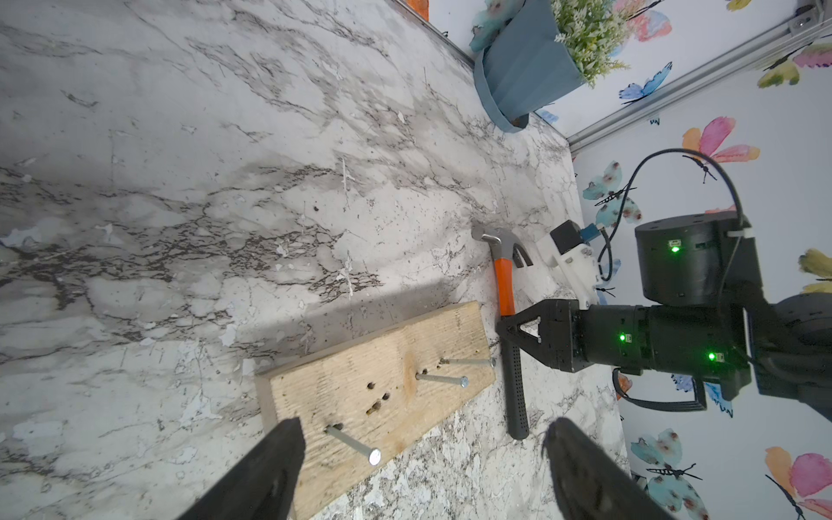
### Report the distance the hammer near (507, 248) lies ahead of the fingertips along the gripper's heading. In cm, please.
32 cm

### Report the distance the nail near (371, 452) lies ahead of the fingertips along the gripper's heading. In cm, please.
3 cm

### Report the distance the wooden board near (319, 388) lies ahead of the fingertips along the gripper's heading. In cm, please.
7 cm

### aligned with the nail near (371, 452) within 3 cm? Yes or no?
No

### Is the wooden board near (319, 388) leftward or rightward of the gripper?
Left

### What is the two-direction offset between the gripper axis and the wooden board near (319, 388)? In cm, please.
Left by 6 cm, down by 6 cm

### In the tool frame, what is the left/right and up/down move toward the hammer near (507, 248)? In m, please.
Right by 0.12 m, down by 0.08 m

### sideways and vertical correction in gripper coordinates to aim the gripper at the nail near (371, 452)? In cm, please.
Left by 3 cm, down by 6 cm

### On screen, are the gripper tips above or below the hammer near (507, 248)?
Below

